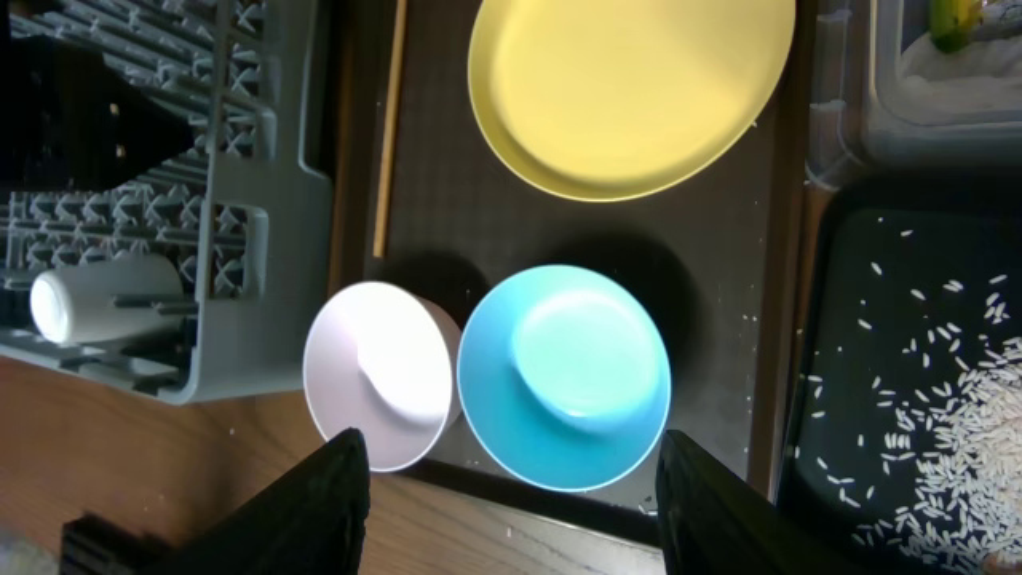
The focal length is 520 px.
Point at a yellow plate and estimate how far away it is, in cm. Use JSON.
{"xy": [623, 85], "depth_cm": 30.8}
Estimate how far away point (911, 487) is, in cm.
24.6
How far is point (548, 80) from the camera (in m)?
0.328
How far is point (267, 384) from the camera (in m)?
0.379
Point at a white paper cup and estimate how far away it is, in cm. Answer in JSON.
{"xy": [385, 336], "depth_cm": 36.5}
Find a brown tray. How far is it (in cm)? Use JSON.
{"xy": [690, 241], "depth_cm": 29.1}
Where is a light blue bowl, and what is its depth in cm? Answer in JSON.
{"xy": [562, 358], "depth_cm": 31.9}
